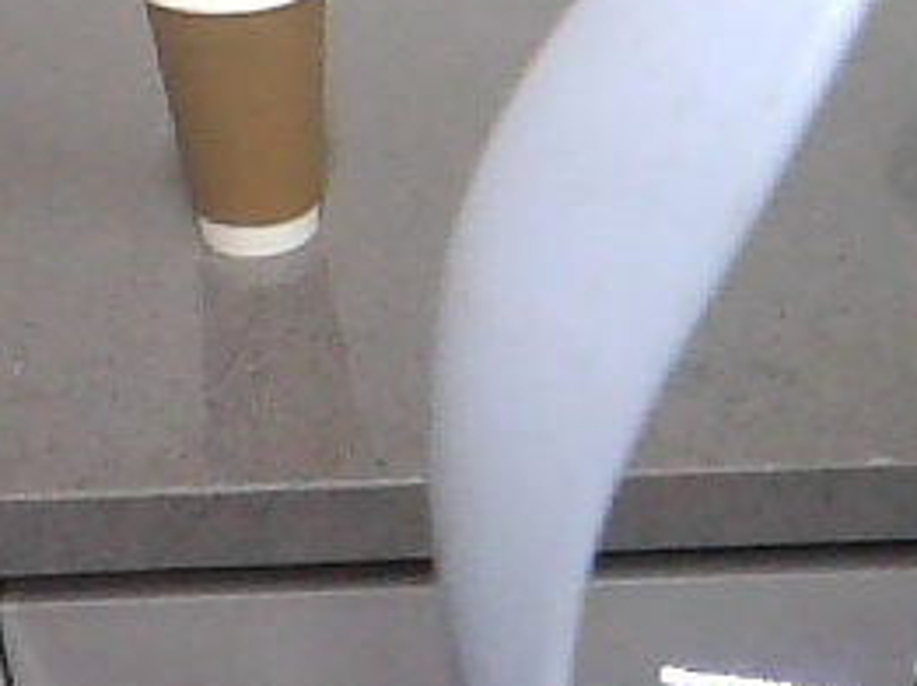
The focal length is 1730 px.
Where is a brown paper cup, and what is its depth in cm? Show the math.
Location: (225, 99)
Edges: (169, 96), (323, 96)
Span in the image = 323 - 169 = 154 px
Actual span ≈ 6.9 cm
Distance = focal length · actual span / span in the image = 1730 · 6.9 / 154 = 77.5 cm
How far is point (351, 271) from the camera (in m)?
0.811
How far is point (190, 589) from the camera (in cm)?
71.5
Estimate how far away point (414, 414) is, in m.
0.714
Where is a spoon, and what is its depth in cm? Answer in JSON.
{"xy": [652, 124], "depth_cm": 10.2}
